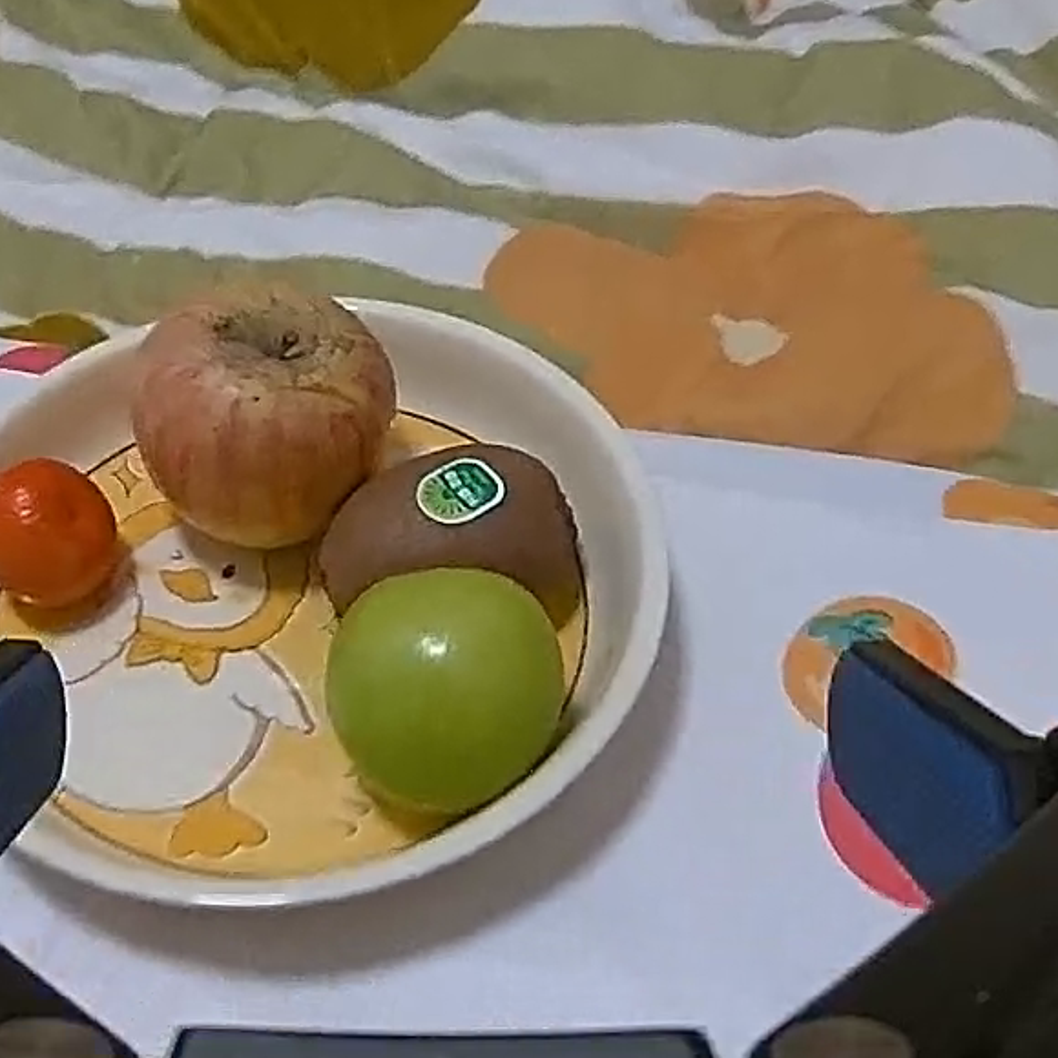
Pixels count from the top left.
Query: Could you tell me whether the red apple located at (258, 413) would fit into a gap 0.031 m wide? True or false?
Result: false
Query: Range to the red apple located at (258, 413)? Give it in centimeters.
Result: It's about 33.3 cm away.
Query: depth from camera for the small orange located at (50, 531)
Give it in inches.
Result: Roughly 13.5 in.
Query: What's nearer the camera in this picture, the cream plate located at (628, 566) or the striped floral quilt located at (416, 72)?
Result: Looks like the cream plate.
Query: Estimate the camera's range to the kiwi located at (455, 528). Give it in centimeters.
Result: That's 32.8 cm.
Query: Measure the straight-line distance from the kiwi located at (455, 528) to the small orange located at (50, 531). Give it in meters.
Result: I'd say 0.106 m.
